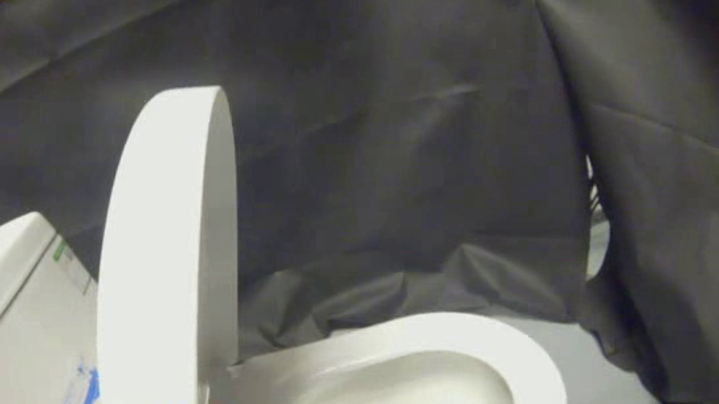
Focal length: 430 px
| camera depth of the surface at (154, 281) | 12.5 centimetres |
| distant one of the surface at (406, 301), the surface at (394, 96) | the surface at (406, 301) |
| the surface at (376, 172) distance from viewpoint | 100.5 centimetres |
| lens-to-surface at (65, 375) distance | 29.1 centimetres |
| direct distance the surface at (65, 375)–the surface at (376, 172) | 81.7 centimetres |
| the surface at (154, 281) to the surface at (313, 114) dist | 80.4 centimetres |
